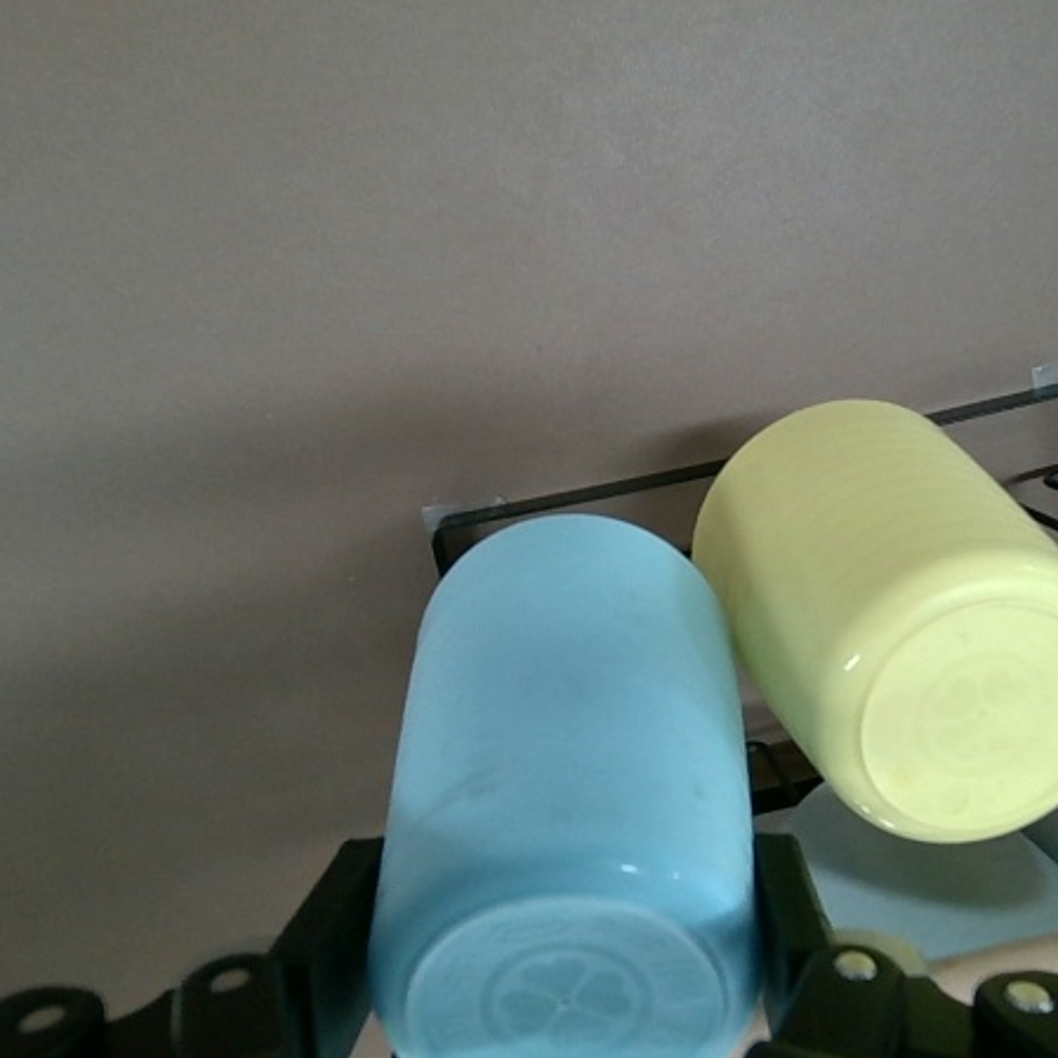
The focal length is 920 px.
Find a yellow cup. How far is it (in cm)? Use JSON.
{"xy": [943, 663], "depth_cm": 14.9}
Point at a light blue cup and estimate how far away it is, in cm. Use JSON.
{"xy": [561, 934], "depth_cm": 11.8}
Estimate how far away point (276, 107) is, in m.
0.265
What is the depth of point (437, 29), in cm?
26.3
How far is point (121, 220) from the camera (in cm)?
26.9
